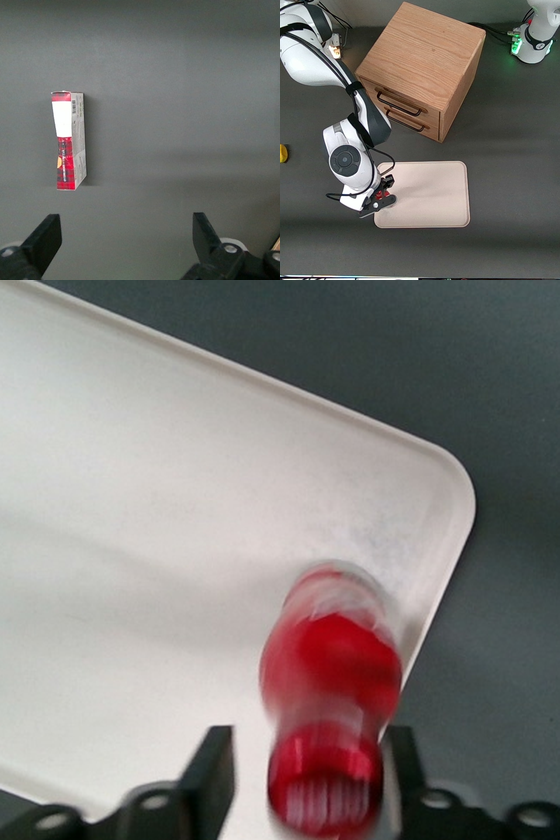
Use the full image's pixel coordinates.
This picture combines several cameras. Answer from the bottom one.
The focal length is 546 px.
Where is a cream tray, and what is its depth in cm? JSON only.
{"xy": [92, 512], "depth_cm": 30.0}
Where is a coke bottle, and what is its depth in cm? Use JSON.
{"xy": [330, 681], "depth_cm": 16.6}
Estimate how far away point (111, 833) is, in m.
0.100
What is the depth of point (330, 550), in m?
0.304
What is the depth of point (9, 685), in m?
0.308
